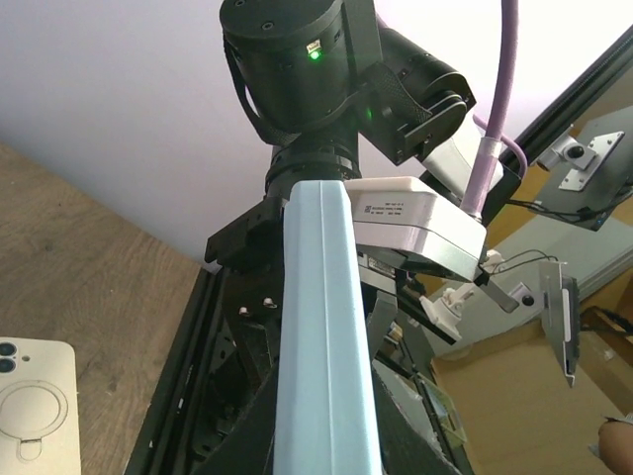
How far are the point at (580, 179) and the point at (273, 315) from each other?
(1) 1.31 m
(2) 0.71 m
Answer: (2)
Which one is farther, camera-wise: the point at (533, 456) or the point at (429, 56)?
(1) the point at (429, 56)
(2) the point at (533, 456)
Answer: (2)
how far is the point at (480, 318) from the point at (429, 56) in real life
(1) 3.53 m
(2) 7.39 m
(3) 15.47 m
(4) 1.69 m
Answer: (1)
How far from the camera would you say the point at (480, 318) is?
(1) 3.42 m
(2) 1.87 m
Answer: (1)
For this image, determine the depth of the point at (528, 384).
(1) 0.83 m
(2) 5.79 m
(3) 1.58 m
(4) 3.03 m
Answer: (4)
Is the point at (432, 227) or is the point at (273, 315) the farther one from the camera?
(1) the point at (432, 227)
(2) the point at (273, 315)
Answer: (2)
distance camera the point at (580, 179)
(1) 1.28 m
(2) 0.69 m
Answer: (2)
